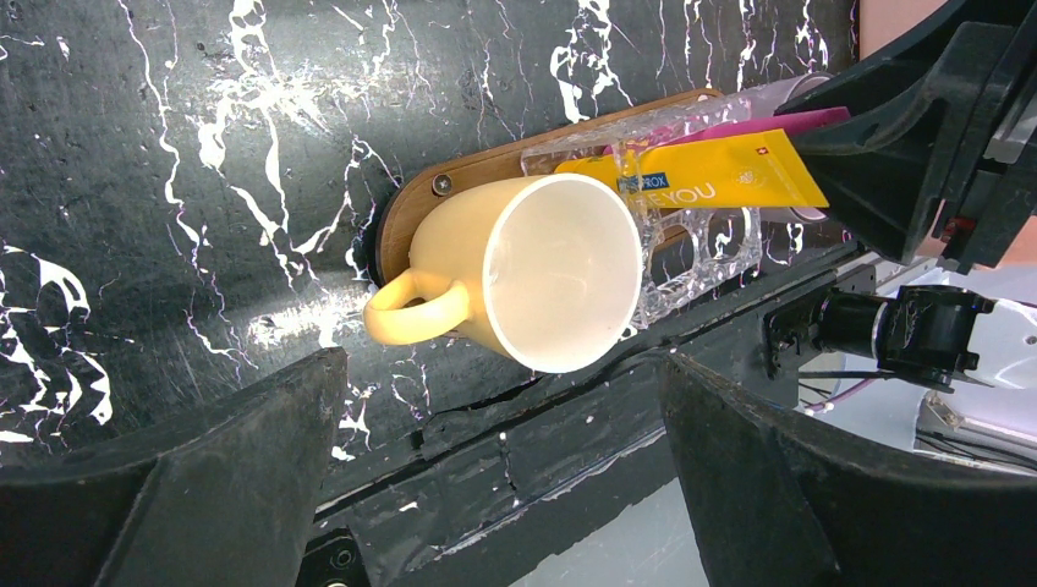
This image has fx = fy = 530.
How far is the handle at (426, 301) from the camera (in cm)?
19.5
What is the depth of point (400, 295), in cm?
23.7
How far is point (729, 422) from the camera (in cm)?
10.3
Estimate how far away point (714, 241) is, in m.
0.305
